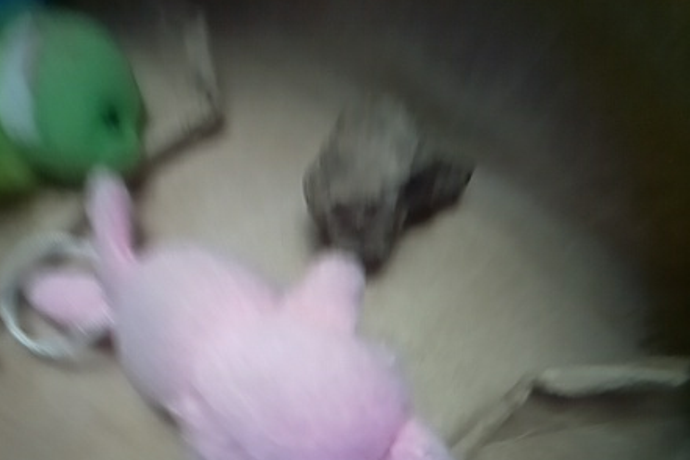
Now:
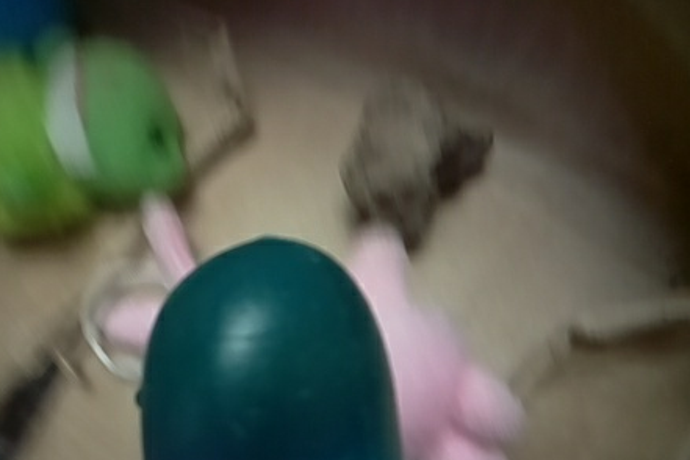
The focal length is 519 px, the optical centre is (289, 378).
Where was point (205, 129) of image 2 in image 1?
[171, 118]
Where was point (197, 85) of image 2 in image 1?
[170, 70]
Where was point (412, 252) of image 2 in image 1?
[370, 276]
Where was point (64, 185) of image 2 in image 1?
[4, 152]
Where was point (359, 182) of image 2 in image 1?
[319, 192]
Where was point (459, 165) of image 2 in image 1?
[432, 192]
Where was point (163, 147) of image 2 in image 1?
[118, 129]
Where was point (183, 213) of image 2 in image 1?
[134, 199]
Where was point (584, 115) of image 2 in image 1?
[569, 157]
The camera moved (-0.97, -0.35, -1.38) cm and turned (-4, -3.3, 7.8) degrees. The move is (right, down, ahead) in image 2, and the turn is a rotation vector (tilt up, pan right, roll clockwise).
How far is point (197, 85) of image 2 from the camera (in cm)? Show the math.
In image 1: (170, 70)
Lens distortion: too large to triangulate
Estimated depth ≈ 14.4 cm
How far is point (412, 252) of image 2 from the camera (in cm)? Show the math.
In image 1: (370, 276)
Lens distortion: small
Without the rotation = (370, 276) rotated by (4, 3.3, -7.8) degrees = (385, 224)
Shift in y = 224 - 252 = -28 px
Pixels from centre = 224 - 378 = -154 px
Depth = (focal length * move down - pixels from centre * move ahead) / shift = (519 * (-0.35) - (-154) * (-1.38)) / (-28) = (-181.65 - 212.52) / (-28) = -394.17 / (-28) = 14.1 cm
